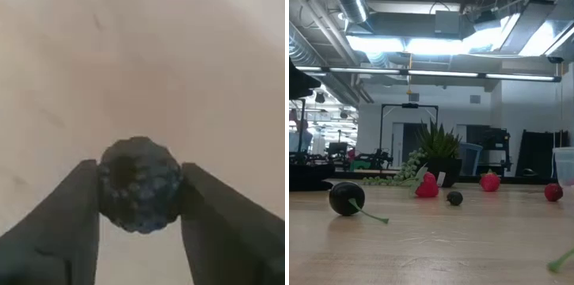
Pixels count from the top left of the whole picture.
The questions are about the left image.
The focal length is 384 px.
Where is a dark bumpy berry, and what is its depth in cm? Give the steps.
Position in the image: (138, 185)
Edge pixels: (140, 136), (140, 233)
Span in the image = 233 - 136 = 97 px
True span ~ 2.5 cm
Distance from the camera = focal length * true span / span in the image = 384 * 2.5 / 97 = 9.9 cm
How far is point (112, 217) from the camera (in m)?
0.10
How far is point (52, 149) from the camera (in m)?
0.13
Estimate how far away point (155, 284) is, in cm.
14.2
